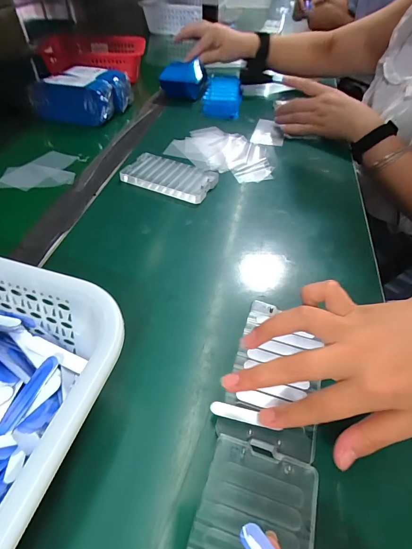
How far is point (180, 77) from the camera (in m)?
0.645
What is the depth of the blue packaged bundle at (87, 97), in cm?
60.1
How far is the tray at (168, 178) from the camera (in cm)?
46.0
